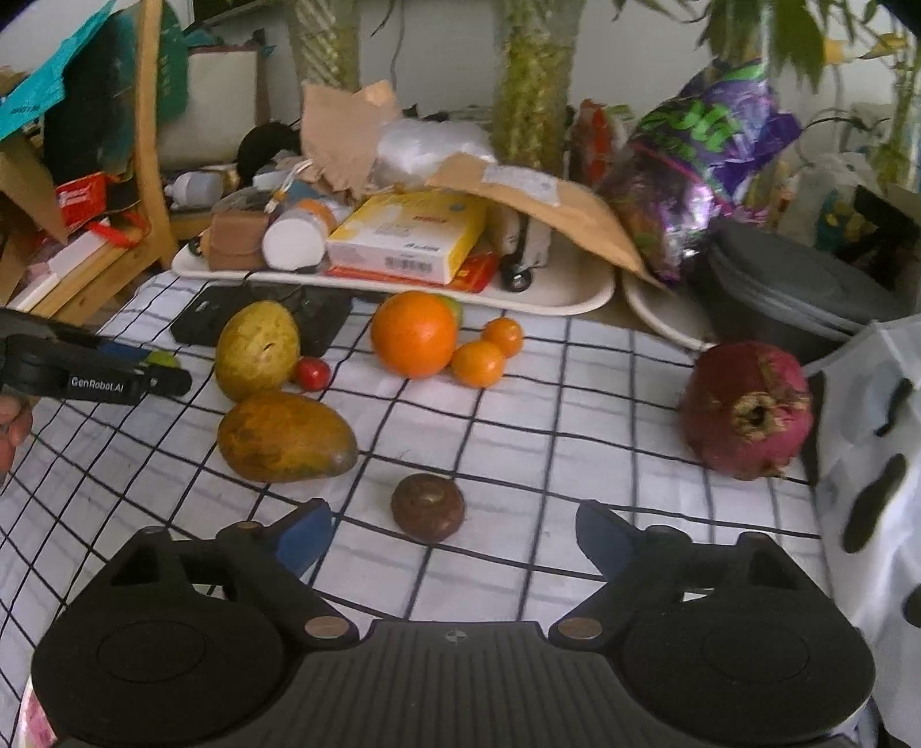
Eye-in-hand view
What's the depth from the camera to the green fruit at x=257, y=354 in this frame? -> approx. 22.2 cm
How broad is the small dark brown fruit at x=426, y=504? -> approx. 3.4 cm
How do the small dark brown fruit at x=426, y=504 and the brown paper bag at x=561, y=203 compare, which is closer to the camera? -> the small dark brown fruit
